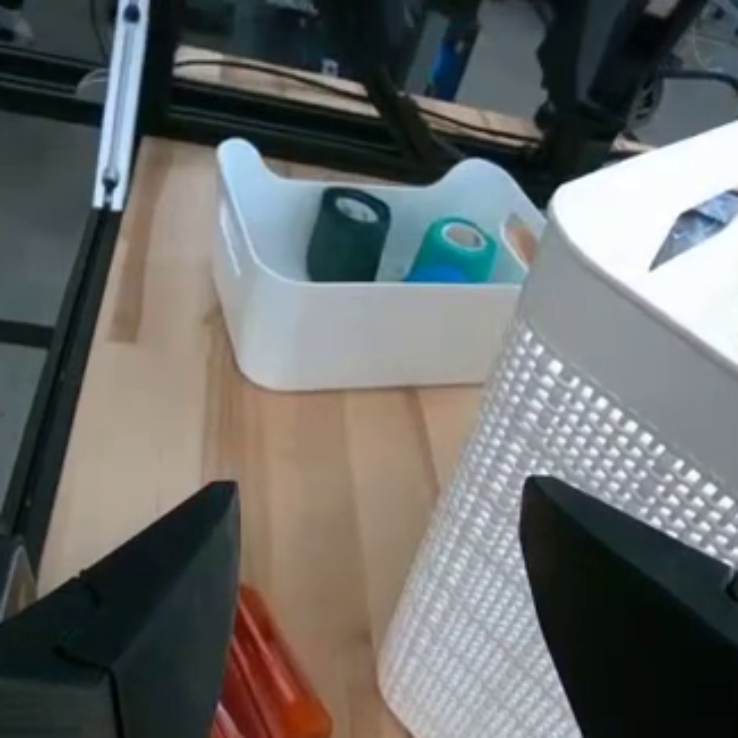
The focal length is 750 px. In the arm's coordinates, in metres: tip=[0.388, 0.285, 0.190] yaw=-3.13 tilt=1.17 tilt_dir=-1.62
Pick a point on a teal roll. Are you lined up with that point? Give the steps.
Teal roll: at (457, 246)
Where the gripper would land if lowered vertically: below the picture
Offset right in the picture ≈ 0.090 m
Offset up in the picture ≈ 0.316 m
Picture right, in the arm's axes = (cos(yaw), sin(yaw)) = (cos(-3.13), sin(-3.13)) = (-1.000, -0.012)
Picture up, in the arm's axes = (-sin(yaw), cos(yaw)) = (0.012, -1.000)
Move = offset right × picture right + offset up × picture up = 0.090 × (-1.000, -0.012) + 0.316 × (0.012, -1.000) = (-0.086, -0.317) m
Target = tip + move = (0.388, 0.285) + (-0.086, -0.317) = (0.302, -0.032) m
Length of the move = √((-0.086)² + (-0.317)²) = 0.328 m
Lined up (within 0.02 m)? 0.328 ≥ 0.02, so no
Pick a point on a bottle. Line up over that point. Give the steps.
Bottle: at (266, 695)
Where the gripper would land if lowered vertically: below the picture
Offset right in the picture ≈ -0.003 m
Offset up in the picture ≈ 0.051 m
Picture right, in the arm's axes = (cos(yaw), sin(yaw)) = (cos(-3.13), sin(-3.13)) = (-1.000, -0.012)
Picture up, in the arm's axes = (-sin(yaw), cos(yaw)) = (0.012, -1.000)
Move = offset right × picture right + offset up × picture up = -0.003 × (-1.000, -0.012) + 0.051 × (0.012, -1.000) = (0.004, -0.051) m
Target = tip + move = (0.388, 0.285) + (0.004, -0.051) = (0.392, 0.234) m
Length of the move = √(0.004² + (-0.051)²) = 0.051 m
Lined up to begin with (within 0.02 m)? 0.051 ≥ 0.02, so no
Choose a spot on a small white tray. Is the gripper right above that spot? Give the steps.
Small white tray: at (355, 312)
Where the gripper would land if lowered vertically: below the picture
Offset right in the picture ≈ 0.025 m
Offset up in the picture ≈ 0.232 m
Picture right, in the arm's axes = (cos(yaw), sin(yaw)) = (cos(-3.13), sin(-3.13)) = (-1.000, -0.012)
Picture up, in the arm's axes = (-sin(yaw), cos(yaw)) = (0.012, -1.000)
Move = offset right × picture right + offset up × picture up = 0.025 × (-1.000, -0.012) + 0.232 × (0.012, -1.000) = (-0.022, -0.232) m
Target = tip + move = (0.388, 0.285) + (-0.022, -0.232) = (0.366, 0.053) m
Length of the move = √((-0.022)² + (-0.232)²) = 0.233 m
Lined up (within 0.02 m)? 0.233 ≥ 0.02, so no
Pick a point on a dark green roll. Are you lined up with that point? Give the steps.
Dark green roll: at (344, 228)
Where the gripper would land if lowered vertically: below the picture
Offset right in the picture ≈ 0.022 m
Offset up in the picture ≈ 0.327 m
Picture right, in the arm's axes = (cos(yaw), sin(yaw)) = (cos(-3.13), sin(-3.13)) = (-1.000, -0.012)
Picture up, in the arm's axes = (-sin(yaw), cos(yaw)) = (0.012, -1.000)
Move = offset right × picture right + offset up × picture up = 0.022 × (-1.000, -0.012) + 0.327 × (0.012, -1.000) = (-0.018, -0.327) m
Target = tip + move = (0.388, 0.285) + (-0.018, -0.327) = (0.370, -0.042) m
Length of the move = √((-0.018)² + (-0.327)²) = 0.327 m
Lined up (within 0.02 m)? 0.327 ≥ 0.02, so no
